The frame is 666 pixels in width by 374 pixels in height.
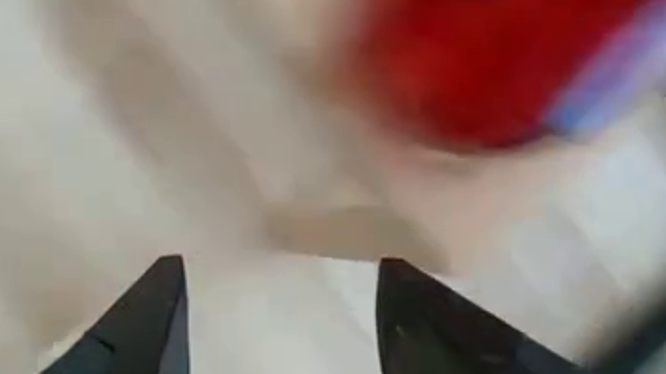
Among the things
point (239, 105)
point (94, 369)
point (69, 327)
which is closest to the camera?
point (94, 369)

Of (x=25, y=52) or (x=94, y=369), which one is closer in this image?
(x=94, y=369)

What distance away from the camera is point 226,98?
0.325m

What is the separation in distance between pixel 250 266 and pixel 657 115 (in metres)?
0.270

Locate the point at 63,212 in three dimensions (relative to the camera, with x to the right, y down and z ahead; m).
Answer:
(-0.134, 0.013, 0.293)

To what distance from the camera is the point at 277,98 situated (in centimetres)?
33.5

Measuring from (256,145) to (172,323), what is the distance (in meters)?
0.253

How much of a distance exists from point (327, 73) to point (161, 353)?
28.7 centimetres

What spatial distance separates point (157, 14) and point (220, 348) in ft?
0.582

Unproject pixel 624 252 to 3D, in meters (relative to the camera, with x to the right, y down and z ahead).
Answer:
(0.171, 0.039, 0.399)

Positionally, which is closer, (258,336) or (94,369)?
(94,369)

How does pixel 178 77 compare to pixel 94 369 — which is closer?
pixel 94 369

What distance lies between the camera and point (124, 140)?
30.6 cm

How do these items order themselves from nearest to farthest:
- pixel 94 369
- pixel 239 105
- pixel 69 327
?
1. pixel 94 369
2. pixel 69 327
3. pixel 239 105

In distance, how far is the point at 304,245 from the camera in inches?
13.12

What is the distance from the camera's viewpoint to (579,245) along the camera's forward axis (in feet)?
1.277

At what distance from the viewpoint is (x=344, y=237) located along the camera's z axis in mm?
341

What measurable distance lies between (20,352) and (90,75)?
143 millimetres

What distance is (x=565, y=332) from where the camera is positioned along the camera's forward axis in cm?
38.1

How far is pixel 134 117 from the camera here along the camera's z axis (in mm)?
308

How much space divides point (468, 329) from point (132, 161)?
25.8 centimetres

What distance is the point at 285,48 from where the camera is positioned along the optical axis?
339 mm

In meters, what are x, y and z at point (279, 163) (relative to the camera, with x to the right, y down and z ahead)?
(-0.030, -0.013, 0.332)
